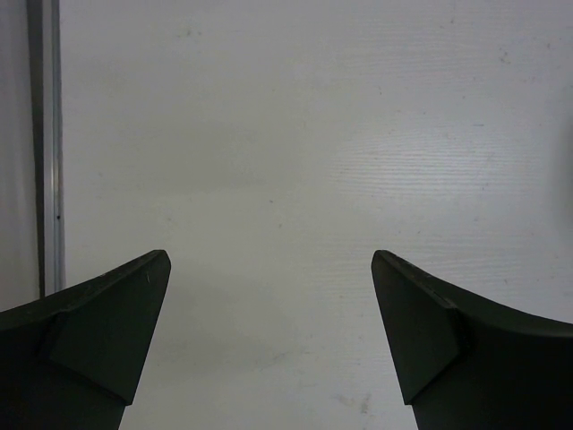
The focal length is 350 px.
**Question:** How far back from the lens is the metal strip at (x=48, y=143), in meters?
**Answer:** 0.367 m

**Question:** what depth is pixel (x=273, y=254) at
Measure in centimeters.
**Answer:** 32.6 cm

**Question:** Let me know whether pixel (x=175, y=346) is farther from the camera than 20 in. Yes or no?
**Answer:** No

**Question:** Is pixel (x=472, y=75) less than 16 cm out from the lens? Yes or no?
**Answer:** No

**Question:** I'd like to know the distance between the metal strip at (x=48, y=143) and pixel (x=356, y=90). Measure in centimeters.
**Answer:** 32.2 cm

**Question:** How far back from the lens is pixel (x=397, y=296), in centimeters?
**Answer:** 11.9 cm

